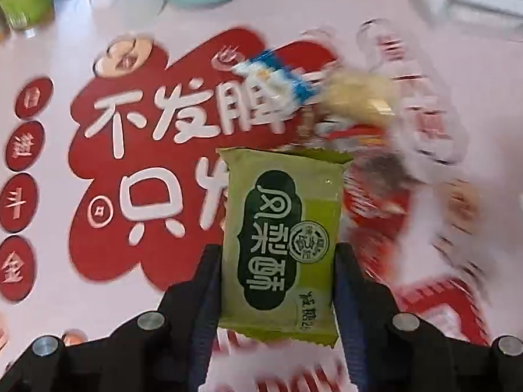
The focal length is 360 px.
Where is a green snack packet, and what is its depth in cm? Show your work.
Position in the image: (283, 235)
Edge pixels: (274, 338), (282, 152)
Span in pixels = √((282 − 274)² + (338 − 152)²) = 186 px
True span ≈ 6.4 cm
Depth = focal length × true span ÷ span in pixels = 360 × 6.4 ÷ 186 = 12.4 cm
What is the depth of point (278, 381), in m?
0.239
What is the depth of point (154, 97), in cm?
35.5
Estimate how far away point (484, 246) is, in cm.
30.1
